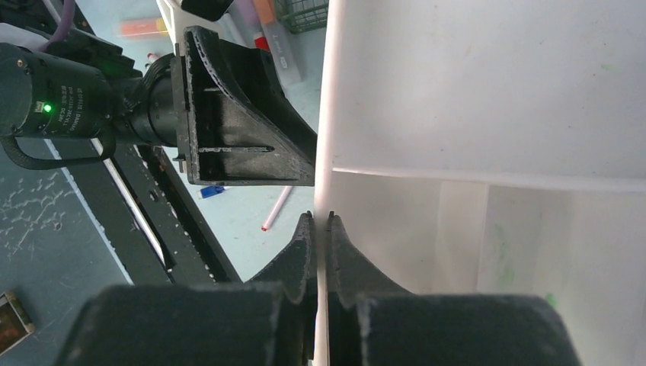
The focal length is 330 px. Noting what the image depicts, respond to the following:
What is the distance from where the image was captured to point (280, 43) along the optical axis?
0.375m

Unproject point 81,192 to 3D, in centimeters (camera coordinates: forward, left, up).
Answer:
(47.8, 36.0, -1.4)

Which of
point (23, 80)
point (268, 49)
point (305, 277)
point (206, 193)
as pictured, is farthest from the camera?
point (206, 193)

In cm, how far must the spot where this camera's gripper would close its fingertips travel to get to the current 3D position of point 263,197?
28.0

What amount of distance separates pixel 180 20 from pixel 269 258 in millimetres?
292

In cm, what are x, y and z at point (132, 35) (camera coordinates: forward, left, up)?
(43.2, 25.6, 19.6)

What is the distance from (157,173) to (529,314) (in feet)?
1.613

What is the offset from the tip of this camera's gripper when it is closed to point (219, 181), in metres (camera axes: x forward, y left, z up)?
(0.076, 0.072, 0.018)

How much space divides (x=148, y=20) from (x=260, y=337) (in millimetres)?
509

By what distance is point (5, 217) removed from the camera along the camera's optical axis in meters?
0.515

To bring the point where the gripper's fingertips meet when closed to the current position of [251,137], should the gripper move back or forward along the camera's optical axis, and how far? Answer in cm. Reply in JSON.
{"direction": "forward", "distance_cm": 7.4}

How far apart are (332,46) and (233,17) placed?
0.326 m

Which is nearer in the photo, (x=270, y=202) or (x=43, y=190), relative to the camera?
(x=270, y=202)

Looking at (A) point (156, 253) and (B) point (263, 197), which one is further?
(A) point (156, 253)

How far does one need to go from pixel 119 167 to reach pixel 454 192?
1.488 ft

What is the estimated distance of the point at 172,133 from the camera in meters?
0.247

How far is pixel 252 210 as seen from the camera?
0.424 metres

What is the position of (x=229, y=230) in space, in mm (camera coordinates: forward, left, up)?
(435, 127, -63)

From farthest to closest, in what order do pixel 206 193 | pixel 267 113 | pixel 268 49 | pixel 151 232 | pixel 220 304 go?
pixel 151 232, pixel 206 193, pixel 268 49, pixel 267 113, pixel 220 304

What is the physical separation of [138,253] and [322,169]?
0.437 m

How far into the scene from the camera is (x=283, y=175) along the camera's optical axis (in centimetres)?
22.8

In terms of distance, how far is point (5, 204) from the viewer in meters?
0.512

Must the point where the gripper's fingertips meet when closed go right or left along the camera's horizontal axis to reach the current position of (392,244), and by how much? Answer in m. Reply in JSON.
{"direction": "right", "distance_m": 0.042}

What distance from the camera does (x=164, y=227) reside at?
456 mm

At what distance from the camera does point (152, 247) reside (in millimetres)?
461

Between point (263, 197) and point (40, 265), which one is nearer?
point (263, 197)

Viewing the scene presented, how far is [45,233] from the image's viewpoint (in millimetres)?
501
